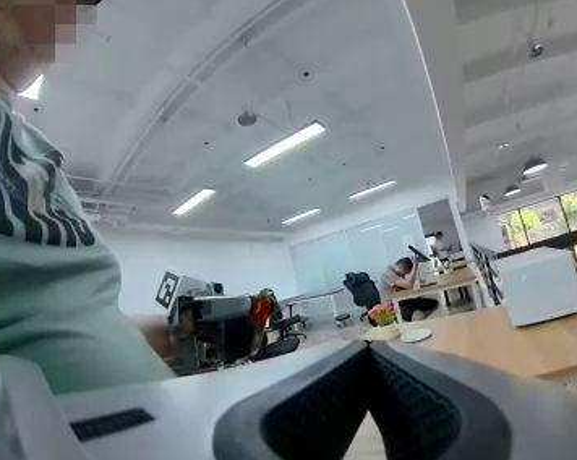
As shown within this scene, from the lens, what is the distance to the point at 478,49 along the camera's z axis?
2205 millimetres

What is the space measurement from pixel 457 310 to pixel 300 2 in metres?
4.632

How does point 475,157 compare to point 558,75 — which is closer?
point 558,75

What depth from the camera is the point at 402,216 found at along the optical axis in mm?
5643

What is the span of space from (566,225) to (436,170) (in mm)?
4168

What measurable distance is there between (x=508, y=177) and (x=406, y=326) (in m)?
6.776

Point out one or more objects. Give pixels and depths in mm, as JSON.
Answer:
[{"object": "plate", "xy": [415, 337], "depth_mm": 1009}]

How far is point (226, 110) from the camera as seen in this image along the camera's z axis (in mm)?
3453

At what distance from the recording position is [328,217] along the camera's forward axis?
6.728 meters

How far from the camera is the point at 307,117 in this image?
3.813 metres

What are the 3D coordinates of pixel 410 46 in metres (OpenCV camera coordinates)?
(1.351, -2.346, 2.365)

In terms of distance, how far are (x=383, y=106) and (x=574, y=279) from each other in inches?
152.71

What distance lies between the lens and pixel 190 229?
5558 millimetres

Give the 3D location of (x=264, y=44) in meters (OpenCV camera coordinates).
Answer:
(-0.384, -2.006, 2.421)

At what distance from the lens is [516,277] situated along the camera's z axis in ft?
2.135

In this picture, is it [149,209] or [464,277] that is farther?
[149,209]

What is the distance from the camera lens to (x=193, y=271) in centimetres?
554.9

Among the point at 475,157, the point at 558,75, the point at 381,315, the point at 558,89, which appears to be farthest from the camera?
the point at 475,157
